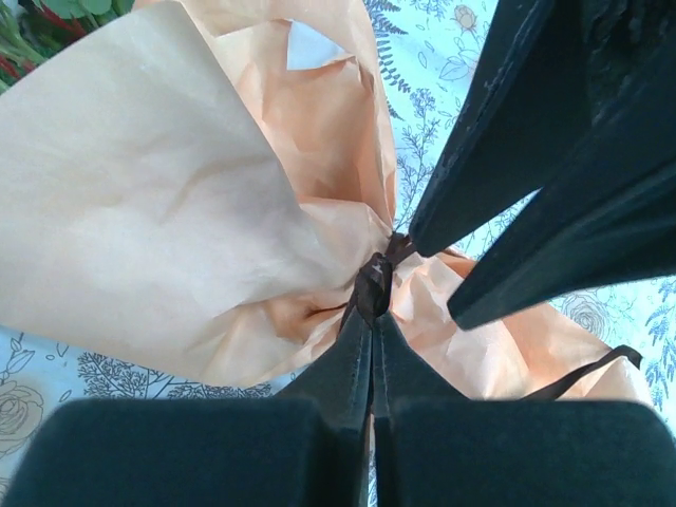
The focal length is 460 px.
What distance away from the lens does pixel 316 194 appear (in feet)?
0.770

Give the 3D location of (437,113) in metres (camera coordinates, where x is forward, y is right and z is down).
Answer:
(0.294, 0.066, -0.092)

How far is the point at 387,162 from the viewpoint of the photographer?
0.214m

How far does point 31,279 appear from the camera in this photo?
0.156 meters

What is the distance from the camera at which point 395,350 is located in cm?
10.3

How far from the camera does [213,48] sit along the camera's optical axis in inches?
8.12

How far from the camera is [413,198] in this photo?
0.899ft

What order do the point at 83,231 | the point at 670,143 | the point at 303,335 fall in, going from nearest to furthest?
the point at 670,143, the point at 83,231, the point at 303,335

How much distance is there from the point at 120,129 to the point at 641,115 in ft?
0.443

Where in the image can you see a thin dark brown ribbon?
[374,283]

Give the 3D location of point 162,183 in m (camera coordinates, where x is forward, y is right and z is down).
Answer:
(0.149, -0.055, -0.022)

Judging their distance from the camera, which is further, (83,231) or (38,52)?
(38,52)

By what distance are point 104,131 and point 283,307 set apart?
83 mm

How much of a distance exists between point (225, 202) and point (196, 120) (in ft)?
0.086

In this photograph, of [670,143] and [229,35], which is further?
[229,35]

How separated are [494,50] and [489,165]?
0.025 meters

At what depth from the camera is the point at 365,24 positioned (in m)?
0.215

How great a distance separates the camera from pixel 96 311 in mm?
157
